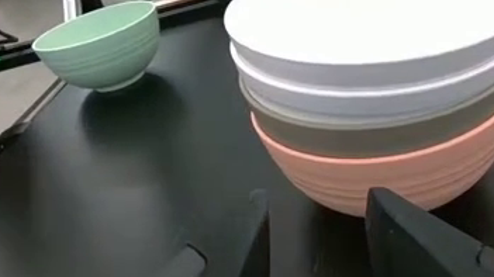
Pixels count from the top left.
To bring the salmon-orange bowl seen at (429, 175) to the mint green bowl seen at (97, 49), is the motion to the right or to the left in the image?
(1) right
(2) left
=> (2)
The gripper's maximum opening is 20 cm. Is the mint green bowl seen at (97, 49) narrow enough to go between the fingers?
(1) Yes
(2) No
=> (1)
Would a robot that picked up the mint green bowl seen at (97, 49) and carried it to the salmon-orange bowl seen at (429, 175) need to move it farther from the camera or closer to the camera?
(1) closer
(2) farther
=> (1)
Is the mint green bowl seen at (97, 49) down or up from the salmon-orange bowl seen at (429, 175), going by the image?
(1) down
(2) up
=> (2)
